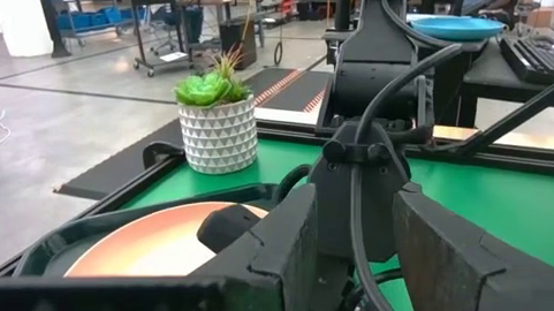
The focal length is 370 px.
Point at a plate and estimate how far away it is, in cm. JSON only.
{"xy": [152, 248], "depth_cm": 48.3}
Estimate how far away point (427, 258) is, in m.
0.079
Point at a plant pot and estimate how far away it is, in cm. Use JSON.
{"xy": [219, 127], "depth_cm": 64.5}
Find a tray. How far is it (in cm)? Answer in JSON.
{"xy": [53, 253], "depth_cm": 48.6}
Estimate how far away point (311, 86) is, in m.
3.852
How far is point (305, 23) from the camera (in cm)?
616.9
